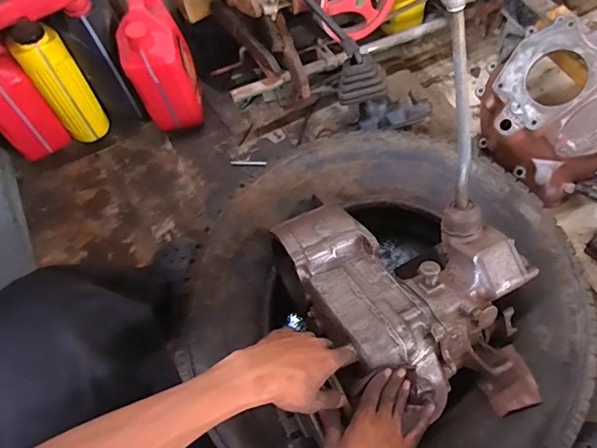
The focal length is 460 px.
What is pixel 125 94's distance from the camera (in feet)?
3.583

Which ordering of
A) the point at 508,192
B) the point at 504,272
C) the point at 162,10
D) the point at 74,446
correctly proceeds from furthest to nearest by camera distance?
the point at 162,10
the point at 508,192
the point at 504,272
the point at 74,446

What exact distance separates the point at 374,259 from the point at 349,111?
1.868 feet

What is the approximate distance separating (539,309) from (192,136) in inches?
33.58

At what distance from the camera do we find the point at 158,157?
1125mm

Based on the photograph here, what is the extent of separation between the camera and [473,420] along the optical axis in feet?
2.220

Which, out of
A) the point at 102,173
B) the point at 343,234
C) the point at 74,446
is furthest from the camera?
the point at 102,173

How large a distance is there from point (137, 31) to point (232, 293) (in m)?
0.541

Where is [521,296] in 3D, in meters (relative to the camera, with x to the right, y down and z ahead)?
(0.377, 0.123, 0.743)

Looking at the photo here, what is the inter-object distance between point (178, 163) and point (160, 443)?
814mm

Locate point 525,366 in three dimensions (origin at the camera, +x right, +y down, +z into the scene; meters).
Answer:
(0.353, 0.222, 0.681)

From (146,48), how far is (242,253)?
0.459 m

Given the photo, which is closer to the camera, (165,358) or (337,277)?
(165,358)

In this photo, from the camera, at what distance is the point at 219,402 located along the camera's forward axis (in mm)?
400

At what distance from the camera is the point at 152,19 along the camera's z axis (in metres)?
0.946

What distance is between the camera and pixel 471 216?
2.179ft

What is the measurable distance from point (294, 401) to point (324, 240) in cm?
31.2

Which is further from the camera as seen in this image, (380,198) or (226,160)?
(226,160)

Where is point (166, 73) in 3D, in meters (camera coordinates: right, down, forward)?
(-0.271, -0.311, 0.993)

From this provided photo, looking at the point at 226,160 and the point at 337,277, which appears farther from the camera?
the point at 226,160

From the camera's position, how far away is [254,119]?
3.761 ft

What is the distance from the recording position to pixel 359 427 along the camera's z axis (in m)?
0.502

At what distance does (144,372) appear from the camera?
20.10 inches
